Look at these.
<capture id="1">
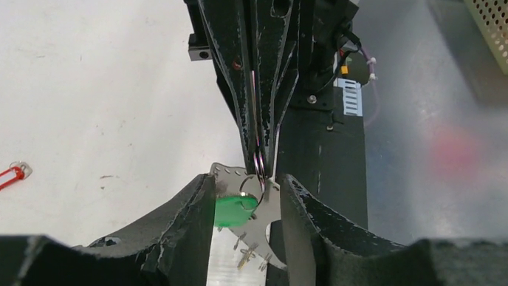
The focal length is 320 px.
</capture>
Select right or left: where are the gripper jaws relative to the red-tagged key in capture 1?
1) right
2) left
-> 1) right
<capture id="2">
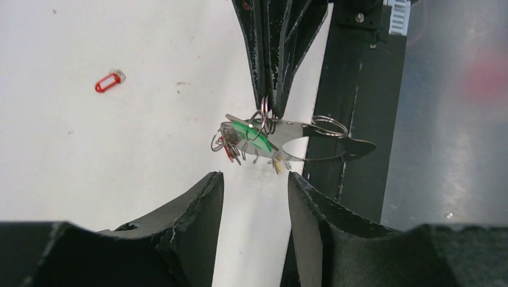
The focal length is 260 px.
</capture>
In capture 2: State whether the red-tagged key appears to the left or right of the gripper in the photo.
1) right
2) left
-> 2) left
